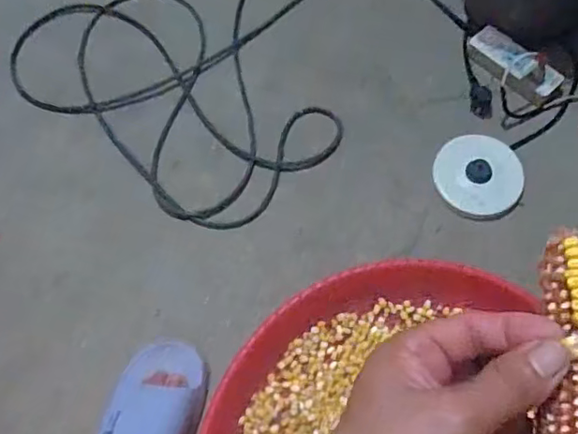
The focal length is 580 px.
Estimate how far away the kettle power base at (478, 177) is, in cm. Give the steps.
Edges: (431, 176), (524, 176)
Actual span ≈ 12.8 cm
Span in pixels = 524 - 431 = 93 px
Distance = focal length * actual span / span in pixels = 580 * 12.8 / 93 = 79.8 cm
